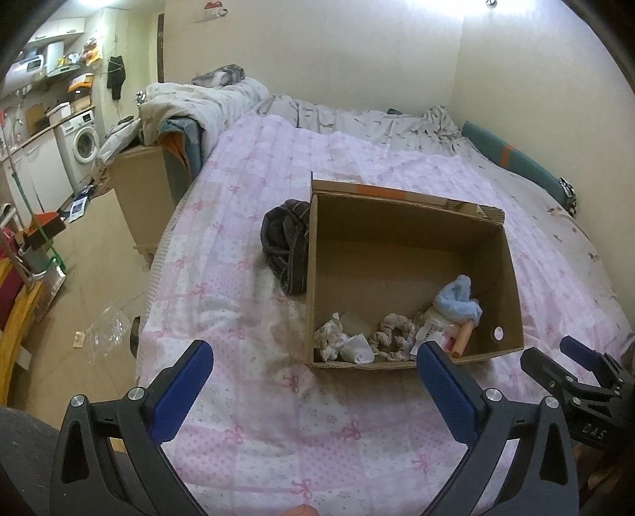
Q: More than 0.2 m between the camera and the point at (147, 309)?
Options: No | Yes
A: Yes
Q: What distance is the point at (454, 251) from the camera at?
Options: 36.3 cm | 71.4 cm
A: 36.3 cm
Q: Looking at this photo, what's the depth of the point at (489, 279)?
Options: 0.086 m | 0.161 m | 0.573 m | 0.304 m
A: 0.304 m
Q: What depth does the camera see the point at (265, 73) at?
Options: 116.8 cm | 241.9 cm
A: 116.8 cm
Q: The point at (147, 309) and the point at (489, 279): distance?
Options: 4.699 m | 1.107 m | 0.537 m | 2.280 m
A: 0.537 m
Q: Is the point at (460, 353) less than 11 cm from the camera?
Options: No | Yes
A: No
